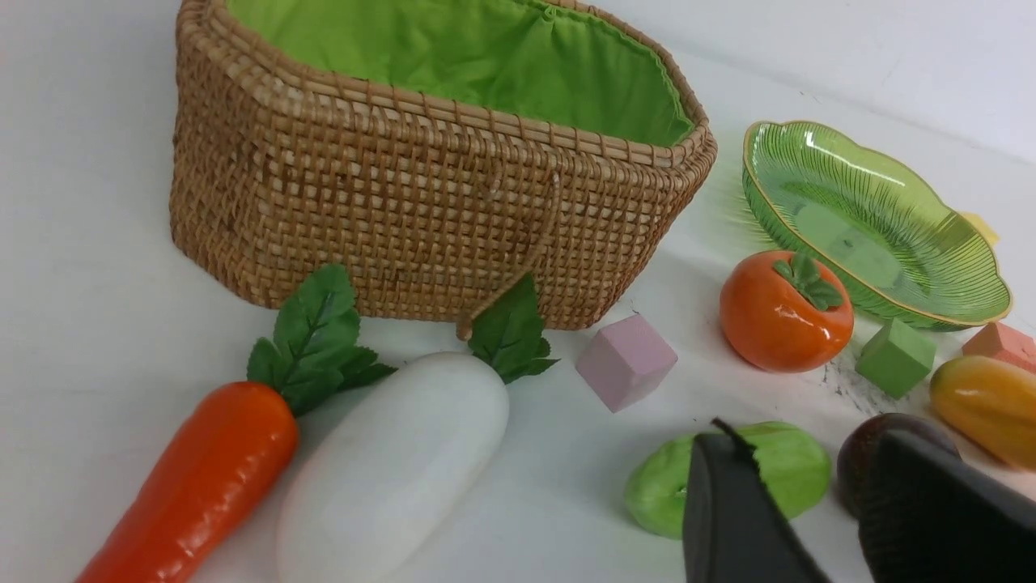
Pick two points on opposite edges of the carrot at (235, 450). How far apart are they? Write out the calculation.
Actual size ≈ 4.0 cm
Opposite edges: (194, 410), (272, 486)
Apparent size = √((272 − 194)² + (486 − 410)²) = 109 px
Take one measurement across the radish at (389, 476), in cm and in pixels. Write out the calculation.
Actual size ≈ 5.5 cm
Opposite edges: (335, 429), (441, 522)
Apparent size = √((441 − 335)² + (522 − 429)²) = 141 px
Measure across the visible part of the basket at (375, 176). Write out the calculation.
Actual size ≈ 25.7 cm
Opposite edges: (174, 149), (708, 170)
Apparent size = √((708 − 174)² + (170 − 149)²) = 534 px
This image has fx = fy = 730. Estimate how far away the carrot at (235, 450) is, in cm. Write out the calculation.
Depth = focal length × actual size ÷ apparent size = 730 × 4.0 ÷ 109 = 26.8 cm
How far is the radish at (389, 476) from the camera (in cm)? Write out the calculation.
Depth = focal length × actual size ÷ apparent size = 730 × 5.5 ÷ 141 = 28.5 cm
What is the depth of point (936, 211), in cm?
63.3
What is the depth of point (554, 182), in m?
0.338
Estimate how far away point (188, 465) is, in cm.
25.8
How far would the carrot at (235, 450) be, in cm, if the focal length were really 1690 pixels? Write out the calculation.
Depth = focal length × actual size ÷ apparent size = 1690 × 4.0 ÷ 109 = 62.0 cm
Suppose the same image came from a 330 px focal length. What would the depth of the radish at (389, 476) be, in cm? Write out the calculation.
Depth = focal length × actual size ÷ apparent size = 330 × 5.5 ÷ 141 = 12.9 cm
